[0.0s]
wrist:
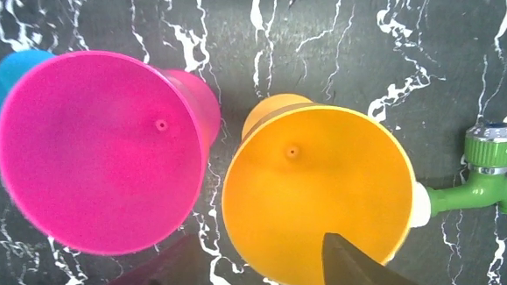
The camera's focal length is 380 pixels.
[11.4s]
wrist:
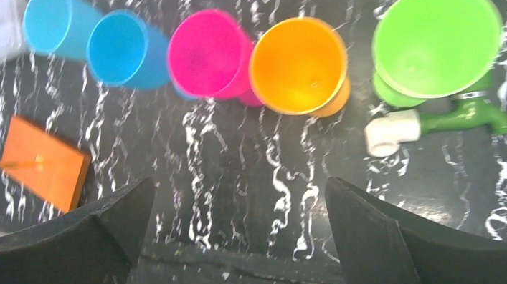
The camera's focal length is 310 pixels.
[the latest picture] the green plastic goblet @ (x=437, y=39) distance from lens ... 23.2 cm
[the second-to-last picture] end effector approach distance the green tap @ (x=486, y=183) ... 11.9 cm
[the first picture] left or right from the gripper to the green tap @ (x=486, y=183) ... right
